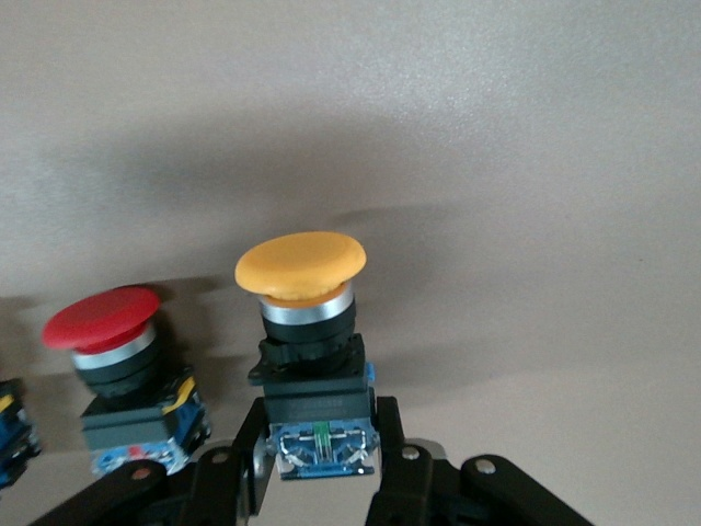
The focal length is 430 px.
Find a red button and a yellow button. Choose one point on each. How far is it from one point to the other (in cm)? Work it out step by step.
Red button: at (105, 320), depth ~ 14.9 cm
Yellow button: at (292, 267), depth ~ 12.3 cm
Difference across the image ~ 7.3 cm
Depth difference = 14.9 - 12.3 = 2.6 cm
Distance = sqrt(difference across the image**2 + depth difference**2) = sqrt(7.3**2 + 2.6**2) = 7.7 cm
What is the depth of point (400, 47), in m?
0.143
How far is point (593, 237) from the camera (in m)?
0.165
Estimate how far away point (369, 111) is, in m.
0.150
